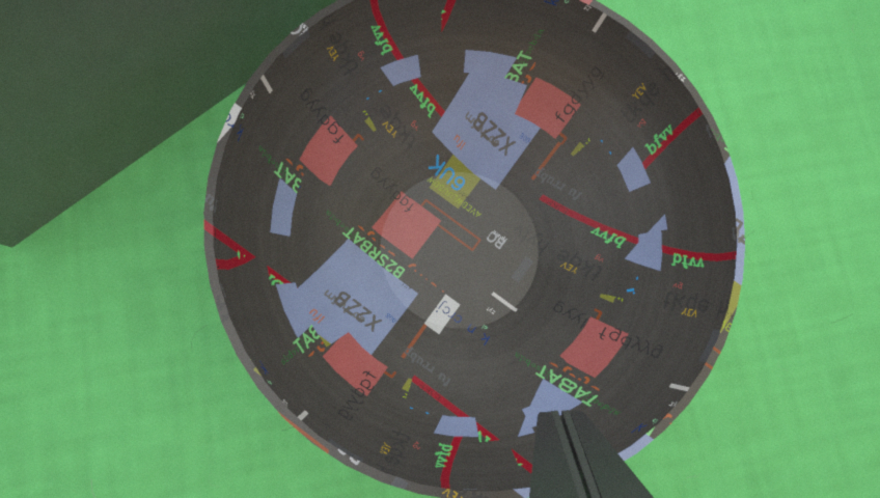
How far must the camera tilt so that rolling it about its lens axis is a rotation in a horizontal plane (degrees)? 11
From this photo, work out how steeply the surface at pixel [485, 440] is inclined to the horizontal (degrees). 56
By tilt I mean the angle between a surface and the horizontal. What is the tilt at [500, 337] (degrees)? 36
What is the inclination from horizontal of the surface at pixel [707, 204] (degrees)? 71
